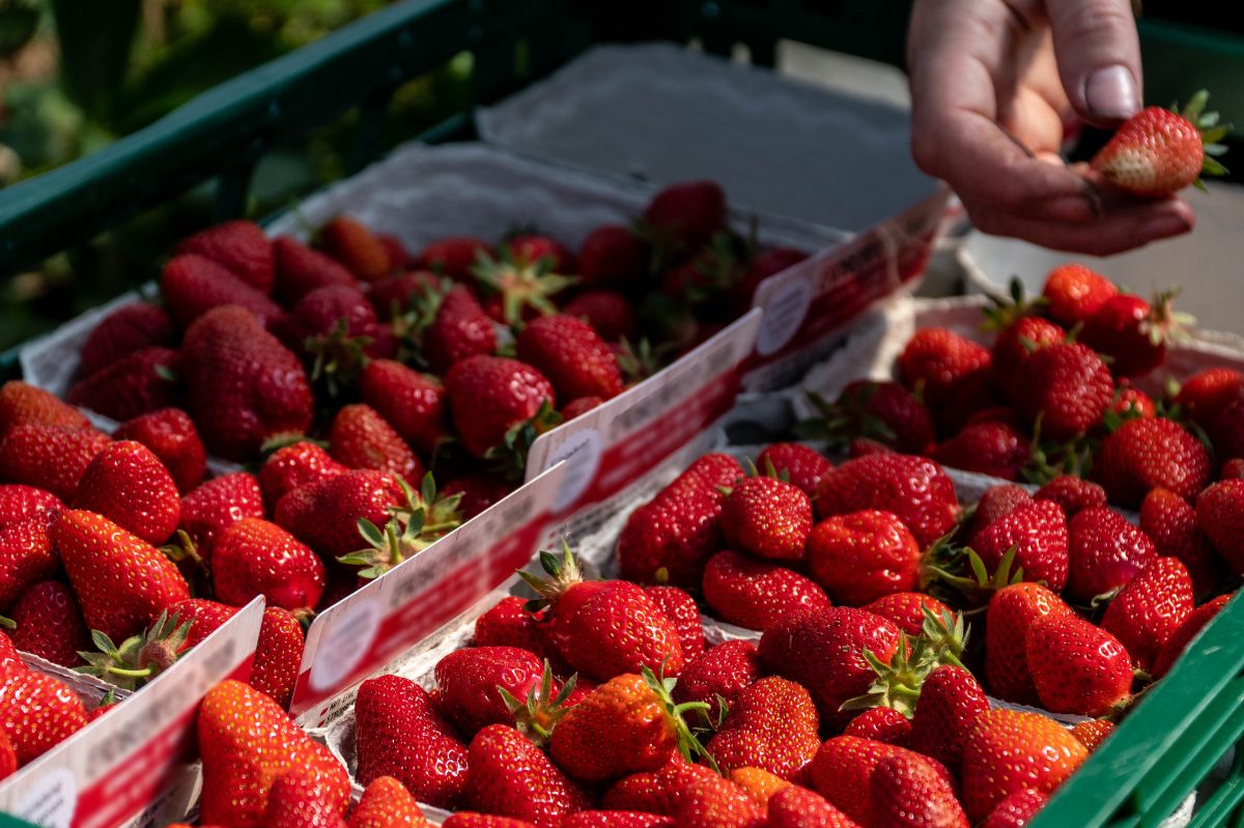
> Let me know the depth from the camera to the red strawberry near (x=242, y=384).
635 millimeters
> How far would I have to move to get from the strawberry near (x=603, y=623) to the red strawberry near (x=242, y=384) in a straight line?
156 millimeters
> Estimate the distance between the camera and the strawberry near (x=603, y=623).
545 millimeters
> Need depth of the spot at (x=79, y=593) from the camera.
547 millimeters
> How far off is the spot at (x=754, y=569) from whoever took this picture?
593 millimeters
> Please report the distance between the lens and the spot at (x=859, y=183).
840 millimeters
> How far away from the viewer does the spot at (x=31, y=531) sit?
567 millimeters
